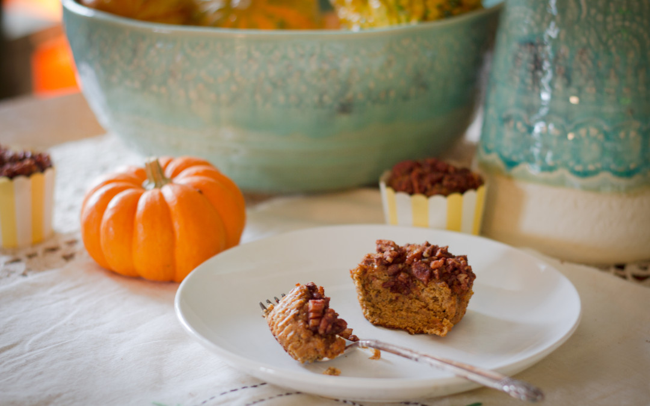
The photo places the yellow striped cupcake liner near (433, 209) at a depth of 50.9 cm.
Checking the mini orange pumpkin against the silver fork near (454, 367), the one with less depth is the silver fork.
Seen from the camera, the muffin piece on fork near (307, 325) lies at a depth of 40.2 cm.
